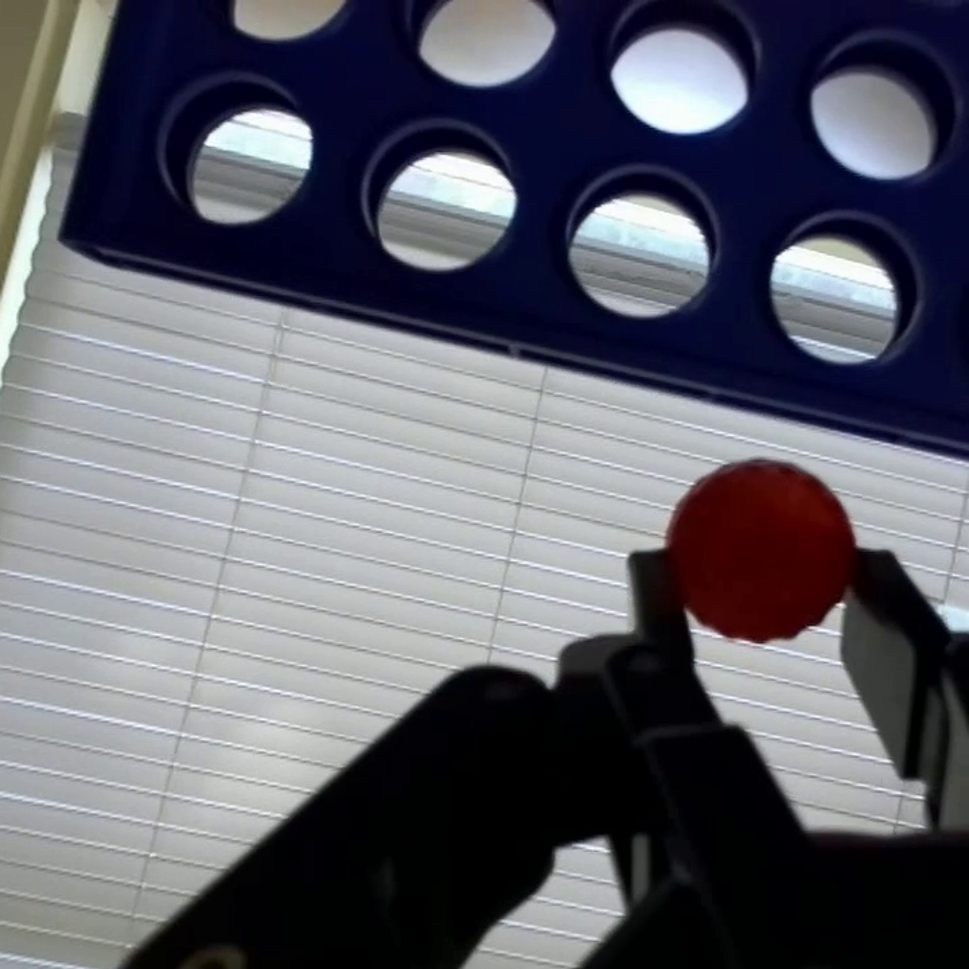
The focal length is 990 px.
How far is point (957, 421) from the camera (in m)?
0.17
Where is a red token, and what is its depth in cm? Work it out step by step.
Position in the image: (759, 529)
Edge pixels: (673, 572), (851, 528)
Size in the image = √((851 − 673)² + (572 − 528)²) = 183 px
True size ≈ 3.0 cm
Depth = focal length × true size / size in the image = 990 × 3.0 / 183 = 16.2 cm
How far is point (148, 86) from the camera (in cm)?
16.5
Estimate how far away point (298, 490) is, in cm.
70.1
